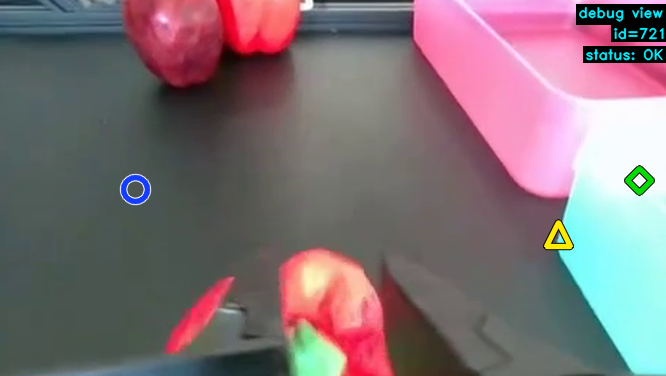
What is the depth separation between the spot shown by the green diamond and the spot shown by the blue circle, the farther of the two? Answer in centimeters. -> Along the optical axis, the spot shown by the blue circle is offset behind the spot shown by the green diamond by 7.9 centimeters.
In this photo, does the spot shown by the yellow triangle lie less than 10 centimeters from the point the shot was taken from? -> no
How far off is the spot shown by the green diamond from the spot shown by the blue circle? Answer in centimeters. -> The 3D distance between the spot shown by the blue circle and the spot shown by the green diamond comes to 24.2 centimeters.
